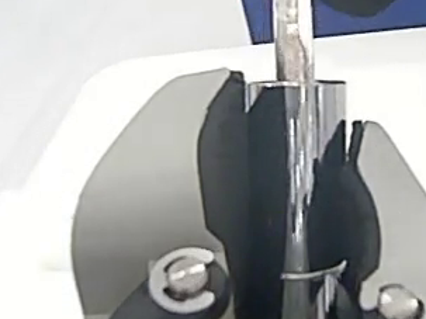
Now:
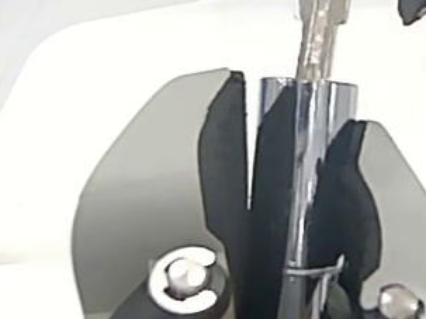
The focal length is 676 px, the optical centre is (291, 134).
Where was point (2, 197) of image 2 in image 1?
[55, 209]
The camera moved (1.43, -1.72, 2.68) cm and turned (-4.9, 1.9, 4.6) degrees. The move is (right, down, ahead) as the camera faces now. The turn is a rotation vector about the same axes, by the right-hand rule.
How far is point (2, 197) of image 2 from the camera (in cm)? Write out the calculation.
In image 1: (55, 209)
Lens distortion: small
With the camera's turn undone = (55, 209) rotated by (4.9, -1.9, -4.6) degrees = (36, 171)
Disparity in x = 36 − 2 = 34 px
Pixels from centre = 36 − 291 = -255 px
Depth = (focal length × move right − pixels from centre × move ahead) / disparity = (676 × 1.43 − (-255) × 2.68) / 34 = (966.68 − (-683.4)) / 34 = 1650.08 / 34 = 48.5 cm
